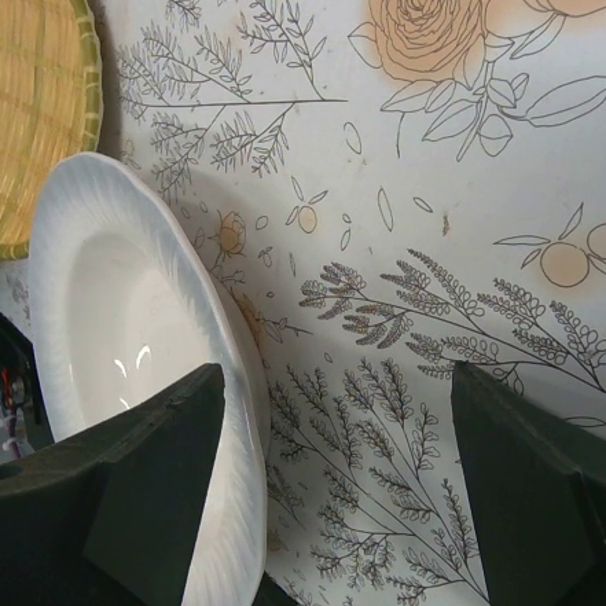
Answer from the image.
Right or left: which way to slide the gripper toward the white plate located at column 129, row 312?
Left.
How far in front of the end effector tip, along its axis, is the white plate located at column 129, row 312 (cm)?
9.2 centimeters.
